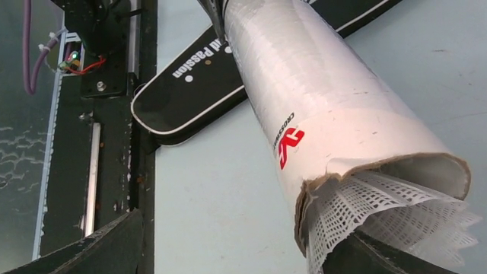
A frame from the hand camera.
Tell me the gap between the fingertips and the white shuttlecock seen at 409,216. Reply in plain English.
Straight-line range from the fingertips to the white shuttlecock seen at 409,216: 76 mm.
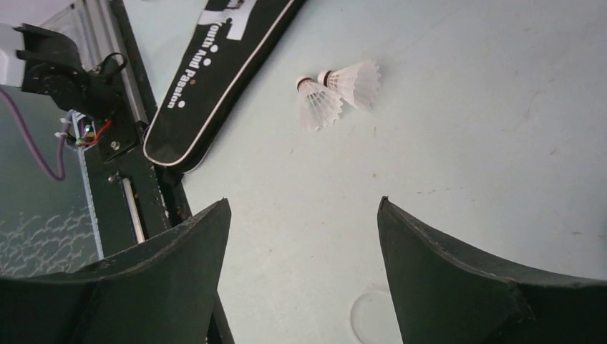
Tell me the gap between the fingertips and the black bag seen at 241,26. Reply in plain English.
Straight-line range from the fingertips to the black bag seen at 241,26: 415 mm.
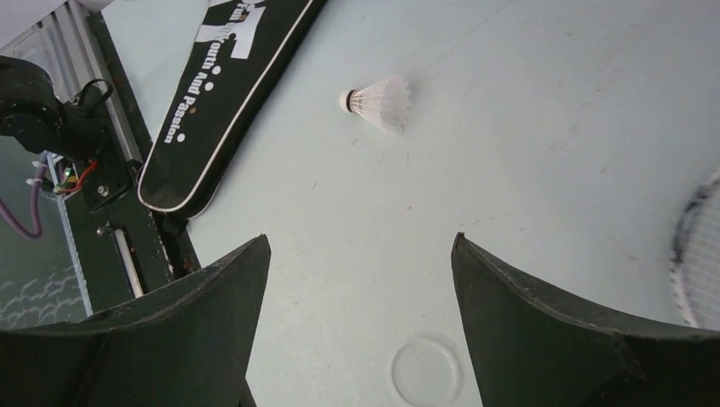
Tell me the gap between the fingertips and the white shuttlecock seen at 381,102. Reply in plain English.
Straight-line range from the fingertips to the white shuttlecock seen at 381,102: 274 mm.
